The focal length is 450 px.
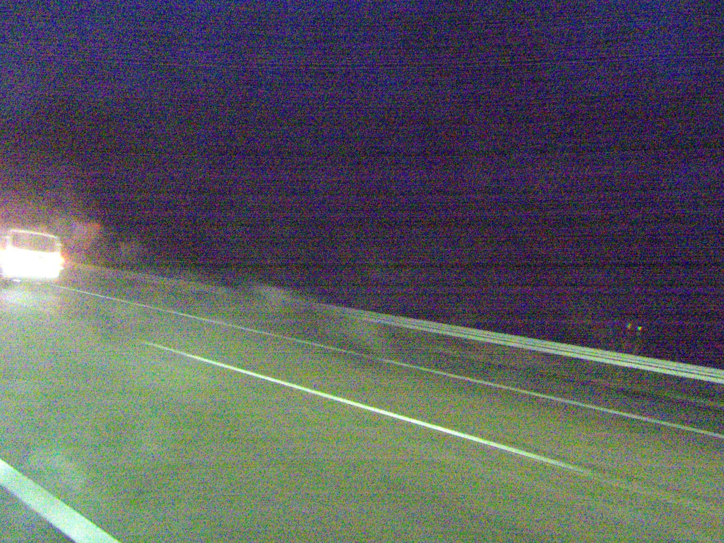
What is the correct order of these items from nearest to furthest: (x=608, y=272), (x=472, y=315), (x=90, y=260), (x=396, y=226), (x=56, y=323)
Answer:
1. (x=56, y=323)
2. (x=608, y=272)
3. (x=472, y=315)
4. (x=396, y=226)
5. (x=90, y=260)

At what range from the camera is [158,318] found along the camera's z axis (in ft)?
36.7

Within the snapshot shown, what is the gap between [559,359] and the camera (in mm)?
11714

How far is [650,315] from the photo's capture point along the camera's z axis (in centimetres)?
1956

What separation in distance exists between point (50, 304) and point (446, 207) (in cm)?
3494

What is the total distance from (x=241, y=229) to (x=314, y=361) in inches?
644

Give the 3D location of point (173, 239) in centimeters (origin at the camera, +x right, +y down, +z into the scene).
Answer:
(-1282, -213, 2984)

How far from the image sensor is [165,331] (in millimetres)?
9813

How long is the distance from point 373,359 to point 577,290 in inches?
466

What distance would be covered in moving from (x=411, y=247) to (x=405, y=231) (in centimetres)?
97

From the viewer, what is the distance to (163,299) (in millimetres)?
19189

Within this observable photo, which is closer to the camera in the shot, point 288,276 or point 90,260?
point 288,276

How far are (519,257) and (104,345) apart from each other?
15494 mm

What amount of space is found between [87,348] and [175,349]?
4.43 ft

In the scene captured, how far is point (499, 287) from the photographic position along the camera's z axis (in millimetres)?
19527

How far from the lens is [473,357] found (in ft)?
41.5

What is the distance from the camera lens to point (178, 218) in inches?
1274

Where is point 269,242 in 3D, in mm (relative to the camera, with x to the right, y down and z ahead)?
(-5173, -1523, 24625)

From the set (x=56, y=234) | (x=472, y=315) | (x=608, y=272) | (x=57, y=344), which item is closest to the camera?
(x=57, y=344)

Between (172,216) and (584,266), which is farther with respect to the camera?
(172,216)

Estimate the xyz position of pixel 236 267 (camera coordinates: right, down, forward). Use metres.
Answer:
(-11.05, -0.37, 38.76)

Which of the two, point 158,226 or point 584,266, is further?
point 158,226

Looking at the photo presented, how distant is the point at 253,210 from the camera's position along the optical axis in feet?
78.2
